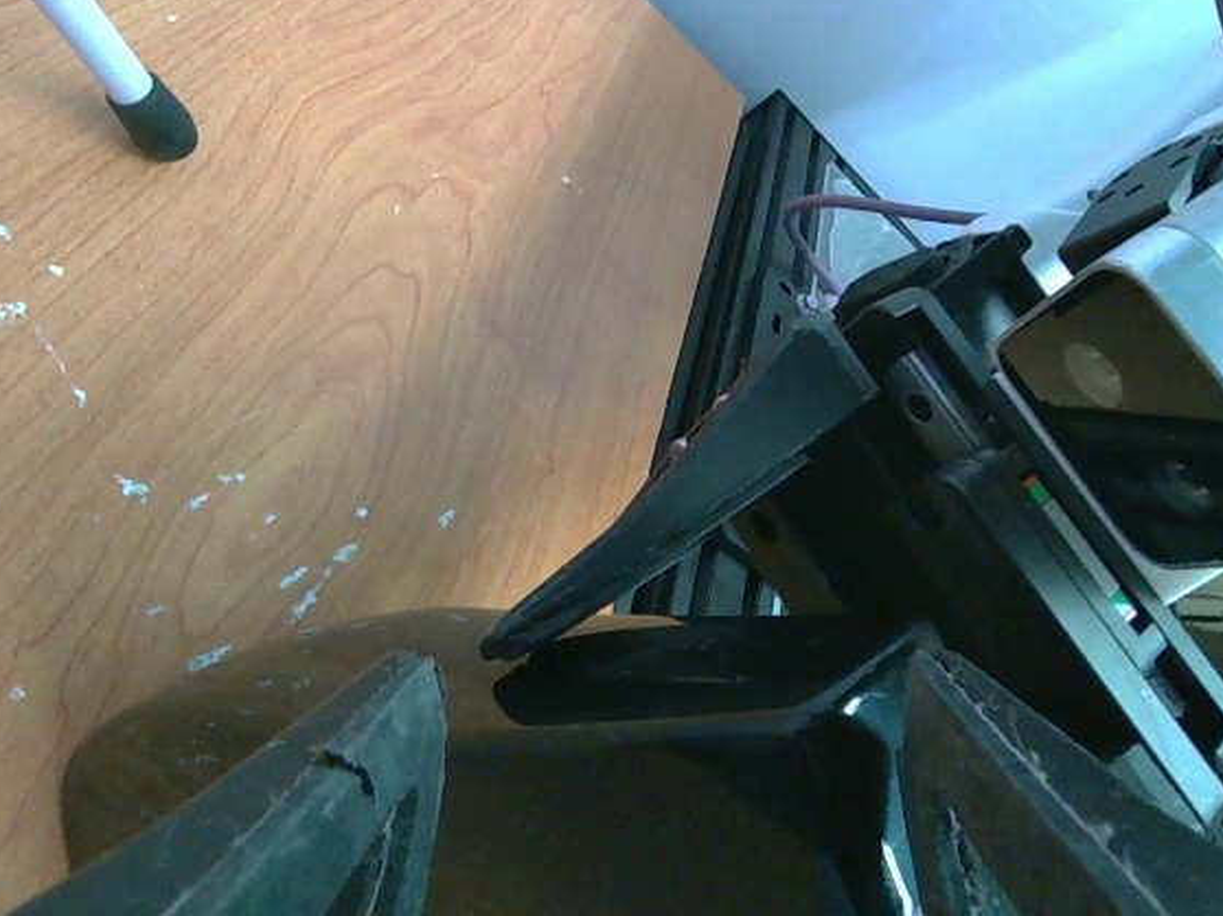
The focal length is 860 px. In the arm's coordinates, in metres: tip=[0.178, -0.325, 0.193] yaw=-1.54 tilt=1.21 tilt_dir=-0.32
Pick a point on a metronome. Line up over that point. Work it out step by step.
Metronome: pixel (623, 785)
Going straight down, the gripper lands at: (526, 753)
Gap right in the image ≈ 0.008 m
Gap up in the image ≈ -0.004 m
Image right, in the arm's axes = (cos(yaw), sin(yaw)) = (cos(-1.54), sin(-1.54)) = (0.031, -1.000)
Image up, in the arm's axes = (-sin(yaw), cos(yaw)) = (1.000, 0.031)
Move = gap right × image right + gap up × image up = 0.008 × (0.031, -1.000) + (-0.004) × (1.000, 0.031) = (-0.004, -0.008) m
Goal = tip + move = (0.178, -0.325) + (-0.004, -0.008) = (0.174, -0.333) m
Length of the move = √((-0.004)² + (-0.008)²) = 0.009 m
Lined up before the move (within 0.02 m)? 0.009 < 0.02, so yes
